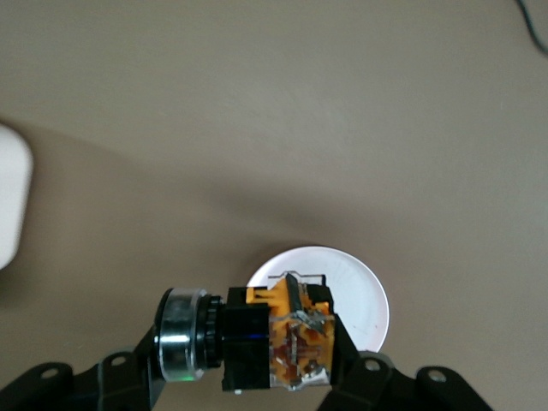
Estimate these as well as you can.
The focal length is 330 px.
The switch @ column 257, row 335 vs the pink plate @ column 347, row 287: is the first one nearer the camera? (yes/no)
Yes
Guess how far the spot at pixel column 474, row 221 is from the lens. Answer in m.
0.405m
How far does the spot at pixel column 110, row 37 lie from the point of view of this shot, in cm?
39.2cm
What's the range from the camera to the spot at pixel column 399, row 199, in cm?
40.6cm
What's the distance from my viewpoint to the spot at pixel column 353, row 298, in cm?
42.4cm
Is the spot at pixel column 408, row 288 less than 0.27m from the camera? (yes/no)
No
